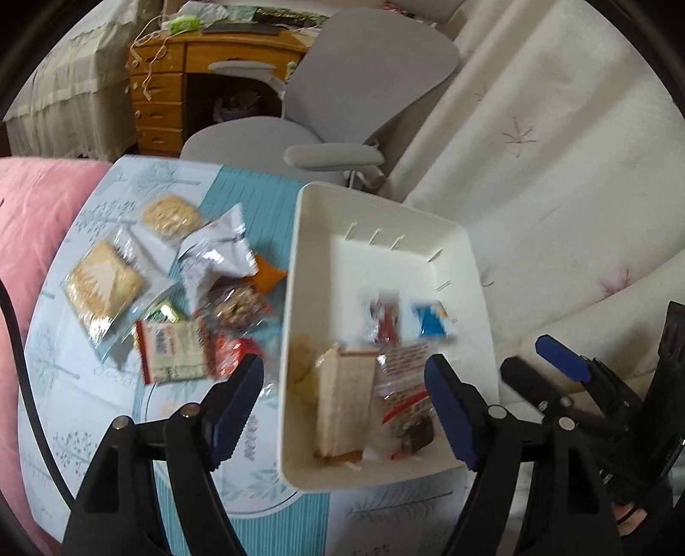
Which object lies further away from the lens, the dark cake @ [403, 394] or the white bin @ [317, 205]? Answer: white bin
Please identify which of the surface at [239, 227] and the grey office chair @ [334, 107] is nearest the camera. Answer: surface at [239, 227]
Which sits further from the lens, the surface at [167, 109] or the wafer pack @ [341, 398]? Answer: surface at [167, 109]
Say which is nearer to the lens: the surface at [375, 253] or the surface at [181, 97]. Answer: surface at [375, 253]
